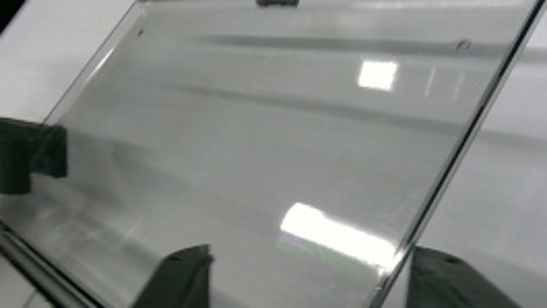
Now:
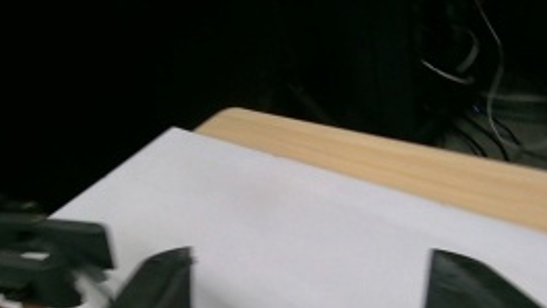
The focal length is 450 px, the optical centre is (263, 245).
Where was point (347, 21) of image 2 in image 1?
out of view
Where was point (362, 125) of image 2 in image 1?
out of view
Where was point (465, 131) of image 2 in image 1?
out of view
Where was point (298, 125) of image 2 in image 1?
out of view
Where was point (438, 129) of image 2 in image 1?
out of view
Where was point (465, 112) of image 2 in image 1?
out of view
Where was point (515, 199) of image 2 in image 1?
out of view
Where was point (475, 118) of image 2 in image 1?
out of view
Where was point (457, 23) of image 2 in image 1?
out of view
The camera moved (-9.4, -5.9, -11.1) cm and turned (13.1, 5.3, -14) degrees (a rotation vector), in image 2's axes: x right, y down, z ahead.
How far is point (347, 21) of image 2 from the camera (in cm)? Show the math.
In image 1: out of view, so can't triangulate
Estimated depth ≈ 132.0 cm
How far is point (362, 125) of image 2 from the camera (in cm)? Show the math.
In image 1: out of view, so can't triangulate
Estimated depth ≈ 150.6 cm
